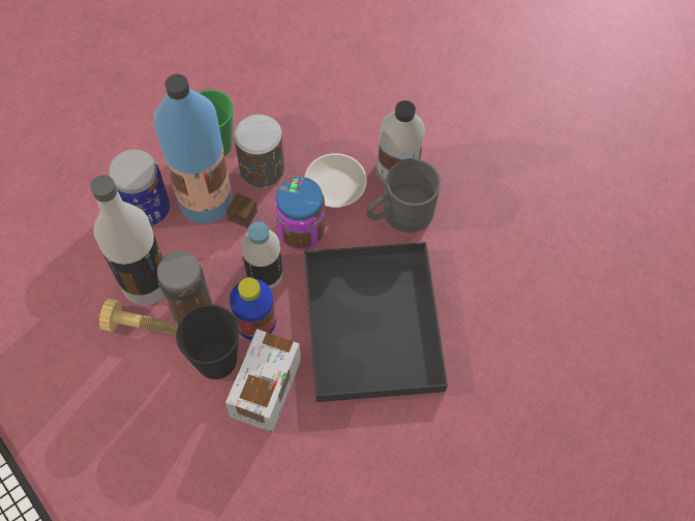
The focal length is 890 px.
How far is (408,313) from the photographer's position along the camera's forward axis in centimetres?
135.7

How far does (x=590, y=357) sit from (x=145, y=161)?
0.73 meters

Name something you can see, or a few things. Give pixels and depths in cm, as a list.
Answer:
- can [260,150]: 135.3 cm
- jar [182,283]: 120.9 cm
- bolt [131,319]: 131.1 cm

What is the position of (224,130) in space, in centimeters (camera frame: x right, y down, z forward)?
(-19.4, -20.6, 139.9)

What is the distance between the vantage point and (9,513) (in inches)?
47.31

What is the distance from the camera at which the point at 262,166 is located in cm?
138.9

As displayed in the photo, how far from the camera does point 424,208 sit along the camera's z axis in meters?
1.36

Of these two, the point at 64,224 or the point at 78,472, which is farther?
the point at 64,224

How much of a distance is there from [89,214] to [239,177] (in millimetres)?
250

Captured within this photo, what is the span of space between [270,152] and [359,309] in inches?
10.92

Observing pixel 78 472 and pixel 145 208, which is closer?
pixel 78 472

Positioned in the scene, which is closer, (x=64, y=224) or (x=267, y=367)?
(x=267, y=367)

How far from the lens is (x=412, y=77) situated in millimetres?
1553

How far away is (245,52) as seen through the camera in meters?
1.57

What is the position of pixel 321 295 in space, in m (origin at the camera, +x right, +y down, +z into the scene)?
(-0.041, 0.053, 1.367)

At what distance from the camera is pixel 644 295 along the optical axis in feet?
4.54

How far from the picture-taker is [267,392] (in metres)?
1.22

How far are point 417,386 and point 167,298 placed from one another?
0.39 metres
